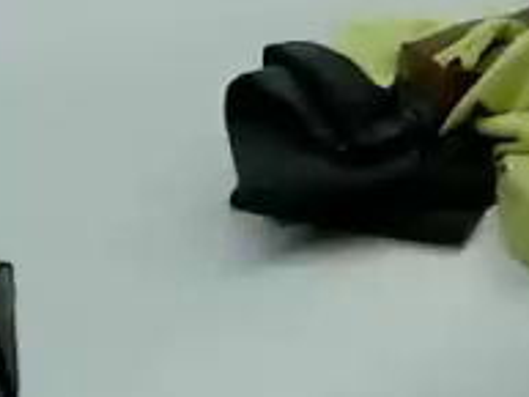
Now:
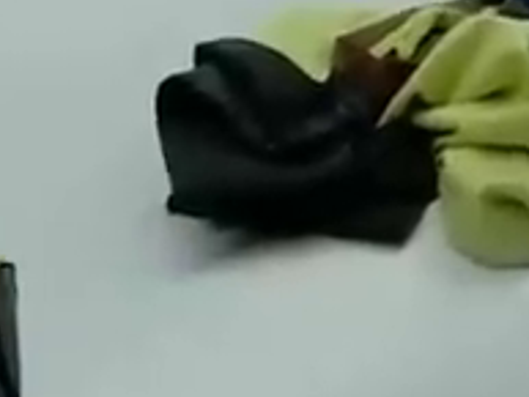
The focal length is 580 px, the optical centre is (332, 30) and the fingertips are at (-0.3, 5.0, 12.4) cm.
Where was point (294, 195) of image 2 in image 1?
[358, 196]
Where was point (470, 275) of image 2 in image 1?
[525, 279]
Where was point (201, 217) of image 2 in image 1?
[265, 215]
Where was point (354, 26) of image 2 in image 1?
[419, 34]
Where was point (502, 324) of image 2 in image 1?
out of view
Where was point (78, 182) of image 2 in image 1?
[137, 179]
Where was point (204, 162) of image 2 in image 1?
[272, 160]
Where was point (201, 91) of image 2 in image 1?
[271, 91]
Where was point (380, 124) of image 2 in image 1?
[443, 129]
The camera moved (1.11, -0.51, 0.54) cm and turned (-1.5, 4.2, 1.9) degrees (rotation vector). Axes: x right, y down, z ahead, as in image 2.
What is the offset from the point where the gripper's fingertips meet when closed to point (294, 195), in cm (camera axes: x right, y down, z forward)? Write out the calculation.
In image 1: (358, 196)
Lens distortion: small
With the camera's turn undone = (358, 196) rotated by (1.5, -4.2, -1.9) degrees = (321, 179)
Shift in x = 321 - 294 = 27 px
Pixels from centre = 321 - 332 = -11 px
Depth = (focal length * move right - pixels from centre * move ahead) / shift = (580 * 1.11 - (-11) * 0.54) / 27 = (643.8 - (-5.94)) / 27 = 649.74 / 27 = 24.1 cm
Right of the camera: about -1.6 cm
Down from the camera: about 7.1 cm
From the fingertips = (right, down, depth) - fingertips = (-1.6, 7.1, 24.1) - (-0.3, 5.0, 12.4) = (-1.3, 2.1, 11.7) cm
Between the fingers? no
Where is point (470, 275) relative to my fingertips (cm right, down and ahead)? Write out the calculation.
In image 1: (525, 279)
Lens distortion: too large to triangulate
Depth: about 21.7 cm
Right of the camera: about 5.6 cm
Down from the camera: about 10.0 cm
From the fingertips = (right, down, depth) - fingertips = (5.6, 10.0, 21.7) - (-0.3, 5.0, 12.4) = (5.9, 5.0, 9.3) cm
Between the fingers? no
